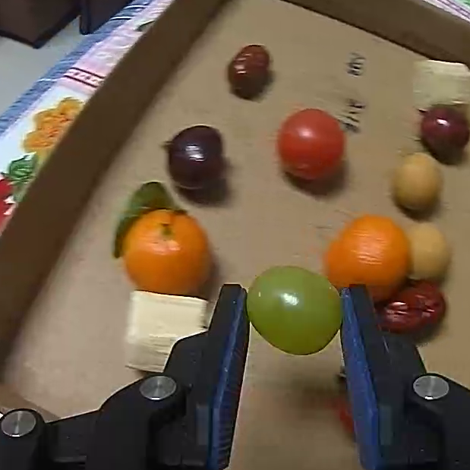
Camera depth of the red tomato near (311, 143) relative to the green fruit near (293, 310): farther.
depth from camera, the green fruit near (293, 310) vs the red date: closer
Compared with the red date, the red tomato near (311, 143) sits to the left in the photo.
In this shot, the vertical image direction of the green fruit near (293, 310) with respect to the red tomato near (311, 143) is down.
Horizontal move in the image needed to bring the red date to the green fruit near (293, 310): left.
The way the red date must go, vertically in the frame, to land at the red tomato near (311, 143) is up.
